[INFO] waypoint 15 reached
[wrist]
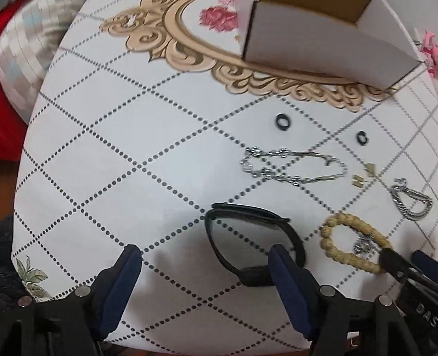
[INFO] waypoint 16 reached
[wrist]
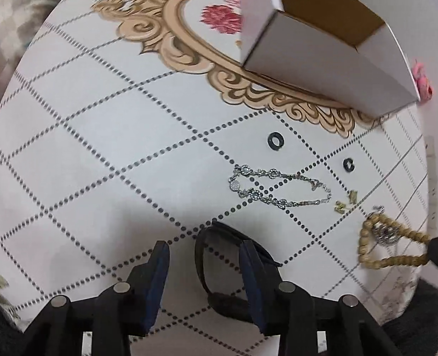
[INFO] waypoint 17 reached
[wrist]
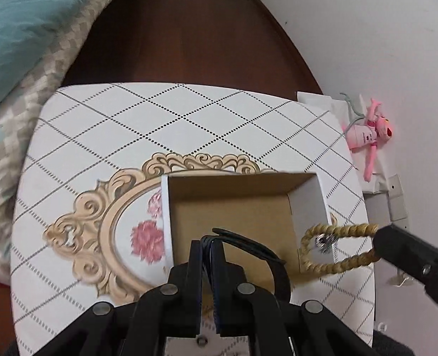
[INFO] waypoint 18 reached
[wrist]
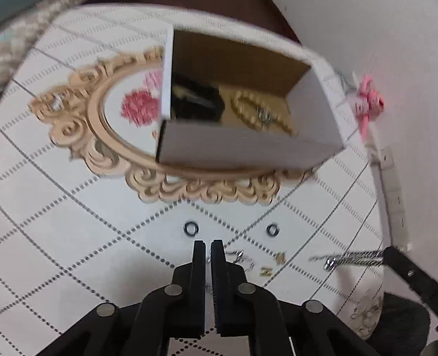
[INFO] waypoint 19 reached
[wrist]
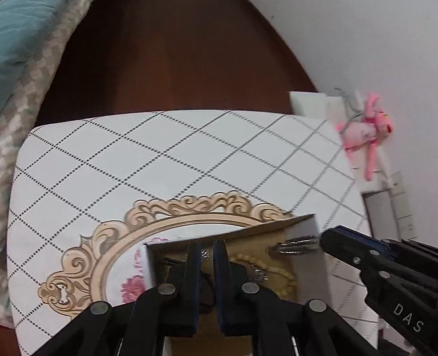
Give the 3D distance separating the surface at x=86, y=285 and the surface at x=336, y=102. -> That's roughly 95.6 cm.
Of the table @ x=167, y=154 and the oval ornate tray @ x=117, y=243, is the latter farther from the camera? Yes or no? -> no
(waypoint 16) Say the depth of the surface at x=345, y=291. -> Close to 16.8 cm.
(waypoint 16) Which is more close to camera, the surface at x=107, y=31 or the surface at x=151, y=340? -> Closer: the surface at x=151, y=340
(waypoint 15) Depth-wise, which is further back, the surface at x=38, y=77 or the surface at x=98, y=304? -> The surface at x=38, y=77 is the more distant one.
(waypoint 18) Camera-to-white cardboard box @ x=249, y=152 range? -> The depth is 19.3 cm.
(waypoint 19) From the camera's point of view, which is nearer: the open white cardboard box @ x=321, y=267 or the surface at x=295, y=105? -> The open white cardboard box @ x=321, y=267 is nearer.
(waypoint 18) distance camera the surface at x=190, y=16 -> Approximately 29.7 cm.
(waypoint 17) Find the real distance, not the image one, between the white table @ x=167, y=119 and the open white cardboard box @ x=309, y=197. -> They're about 21.8 cm apart.
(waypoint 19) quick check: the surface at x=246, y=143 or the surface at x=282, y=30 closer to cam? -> The surface at x=246, y=143 is nearer.
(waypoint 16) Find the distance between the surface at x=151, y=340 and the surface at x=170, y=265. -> 6.6 cm
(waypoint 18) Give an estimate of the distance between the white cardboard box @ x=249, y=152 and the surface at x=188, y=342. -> My estimate is 17.9 cm.
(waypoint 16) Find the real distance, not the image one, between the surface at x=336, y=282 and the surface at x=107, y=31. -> The distance is about 31.2 cm.
